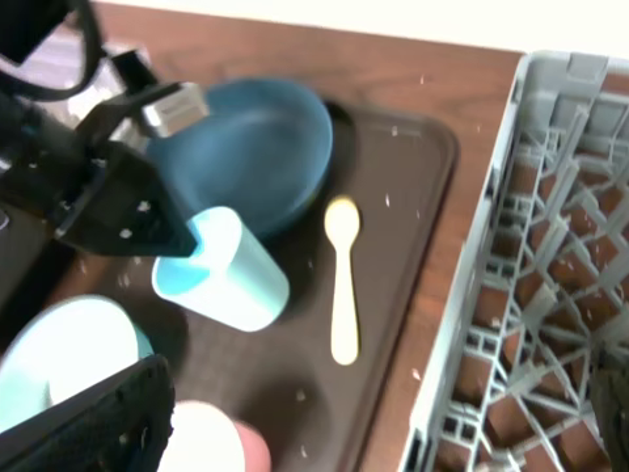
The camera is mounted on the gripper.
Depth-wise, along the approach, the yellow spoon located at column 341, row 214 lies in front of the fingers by 31.7 cm.
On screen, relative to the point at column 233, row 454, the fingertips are higher.
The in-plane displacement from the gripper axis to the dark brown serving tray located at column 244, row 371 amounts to 11.2 cm left and 18.8 cm down.
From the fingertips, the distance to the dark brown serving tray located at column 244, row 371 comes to 30.4 cm.
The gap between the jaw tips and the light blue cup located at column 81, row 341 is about 38.1 cm.
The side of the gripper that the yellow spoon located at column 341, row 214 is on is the left.
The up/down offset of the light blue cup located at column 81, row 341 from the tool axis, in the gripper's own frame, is 16.9 cm down.
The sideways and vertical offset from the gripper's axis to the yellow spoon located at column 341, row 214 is 3.4 cm left and 8.5 cm down.
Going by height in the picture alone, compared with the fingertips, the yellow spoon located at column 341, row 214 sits higher.
